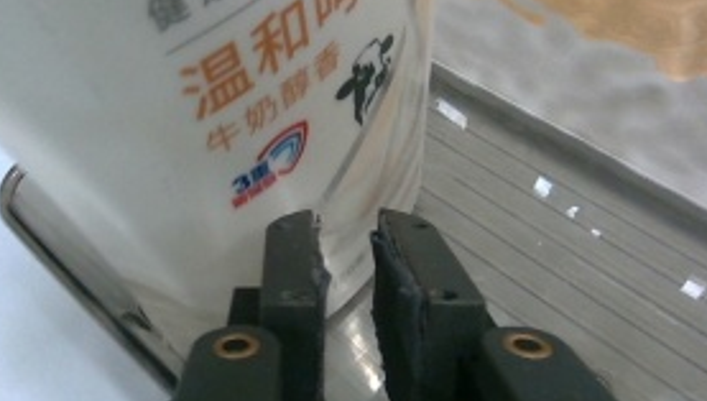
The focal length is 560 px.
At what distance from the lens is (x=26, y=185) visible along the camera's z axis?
121 millimetres

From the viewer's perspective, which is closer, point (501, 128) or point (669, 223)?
point (669, 223)

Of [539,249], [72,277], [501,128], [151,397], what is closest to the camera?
[72,277]

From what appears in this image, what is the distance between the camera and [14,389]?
170mm

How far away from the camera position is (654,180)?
0.645 ft

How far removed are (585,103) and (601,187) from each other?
29 millimetres

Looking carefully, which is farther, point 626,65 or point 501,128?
point 501,128

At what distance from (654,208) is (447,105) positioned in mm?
78

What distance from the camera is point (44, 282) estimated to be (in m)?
0.189

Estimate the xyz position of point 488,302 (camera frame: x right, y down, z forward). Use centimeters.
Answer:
(4.2, 3.2, 17.9)

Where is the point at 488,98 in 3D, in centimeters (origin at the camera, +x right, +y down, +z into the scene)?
(5.1, -3.9, 21.8)

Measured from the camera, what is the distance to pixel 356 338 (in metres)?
0.173

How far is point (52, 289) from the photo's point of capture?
18.8cm

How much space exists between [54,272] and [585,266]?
15.5cm

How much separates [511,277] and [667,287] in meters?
0.046

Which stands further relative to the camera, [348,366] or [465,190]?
[465,190]

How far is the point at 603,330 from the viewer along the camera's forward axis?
0.569ft

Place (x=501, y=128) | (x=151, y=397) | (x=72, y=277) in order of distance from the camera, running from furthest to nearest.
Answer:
(x=501, y=128)
(x=151, y=397)
(x=72, y=277)

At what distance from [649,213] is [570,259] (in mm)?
32

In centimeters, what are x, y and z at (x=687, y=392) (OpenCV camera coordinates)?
(9.4, 5.4, 16.4)

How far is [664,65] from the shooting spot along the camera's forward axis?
16.6 cm

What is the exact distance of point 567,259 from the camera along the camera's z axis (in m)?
0.185

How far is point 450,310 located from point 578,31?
13.5cm
